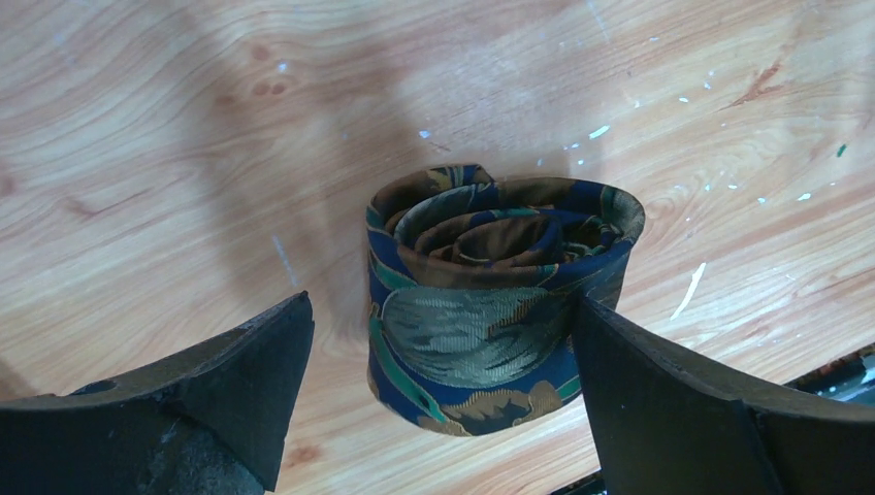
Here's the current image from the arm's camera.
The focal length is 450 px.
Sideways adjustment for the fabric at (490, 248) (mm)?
Around 16 millimeters to the right.

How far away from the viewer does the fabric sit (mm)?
About 144 millimeters from the camera.

